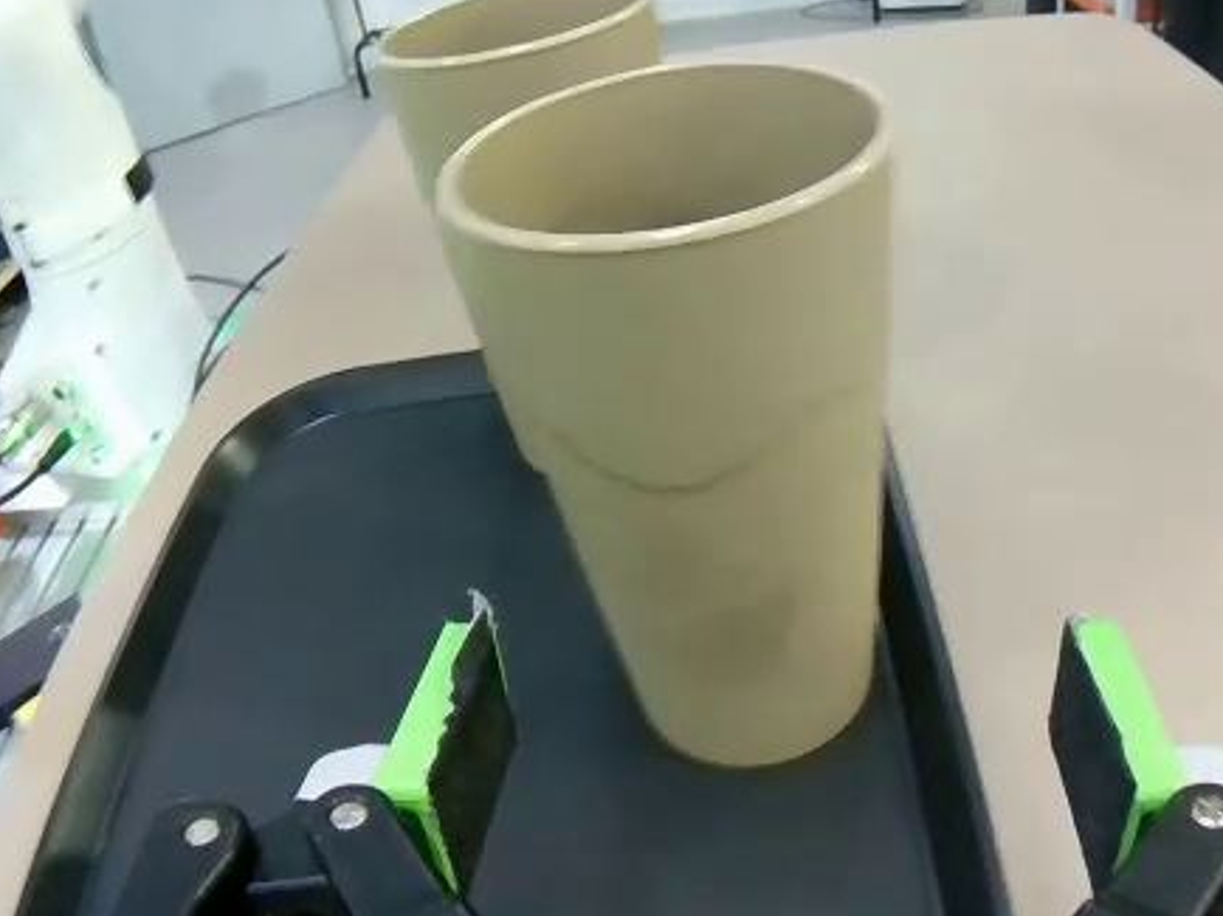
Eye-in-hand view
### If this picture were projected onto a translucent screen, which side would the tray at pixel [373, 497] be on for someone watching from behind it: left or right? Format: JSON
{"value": "right"}

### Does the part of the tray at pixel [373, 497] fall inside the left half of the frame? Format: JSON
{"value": "yes"}

